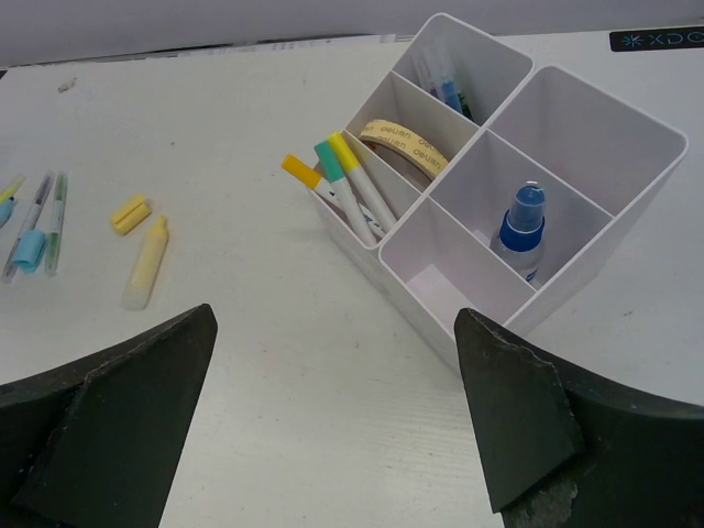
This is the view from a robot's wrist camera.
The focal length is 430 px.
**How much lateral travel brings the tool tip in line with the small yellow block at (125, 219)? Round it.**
Left 0.23 meters

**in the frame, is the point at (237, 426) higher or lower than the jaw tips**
Lower

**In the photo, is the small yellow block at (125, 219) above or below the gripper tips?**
Above

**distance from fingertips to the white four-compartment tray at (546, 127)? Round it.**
0.22 meters

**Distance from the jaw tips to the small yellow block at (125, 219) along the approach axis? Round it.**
0.24 meters

